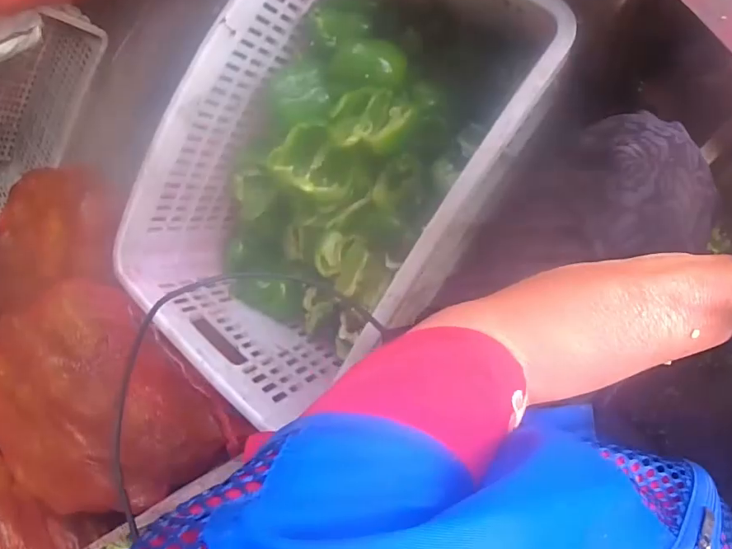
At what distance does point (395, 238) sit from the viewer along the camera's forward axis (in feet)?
1.95

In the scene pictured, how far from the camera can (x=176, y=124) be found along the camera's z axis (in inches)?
21.50

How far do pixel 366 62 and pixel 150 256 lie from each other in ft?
1.16

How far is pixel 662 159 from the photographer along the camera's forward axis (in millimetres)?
226

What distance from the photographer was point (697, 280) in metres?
0.21

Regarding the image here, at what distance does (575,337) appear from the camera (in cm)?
22.2

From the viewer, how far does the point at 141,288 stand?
1.907 feet

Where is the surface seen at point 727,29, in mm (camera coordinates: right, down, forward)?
(241, -180, 259)

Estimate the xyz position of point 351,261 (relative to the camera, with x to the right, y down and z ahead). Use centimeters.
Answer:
(-1.8, -1.5, 63.1)

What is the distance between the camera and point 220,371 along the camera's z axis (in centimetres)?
54.6

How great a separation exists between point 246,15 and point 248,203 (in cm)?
24.3

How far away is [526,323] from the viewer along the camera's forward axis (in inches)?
8.81

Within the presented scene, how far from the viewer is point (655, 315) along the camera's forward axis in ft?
0.69

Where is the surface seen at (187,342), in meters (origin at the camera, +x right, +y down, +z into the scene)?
(-0.209, 0.074, 0.553)
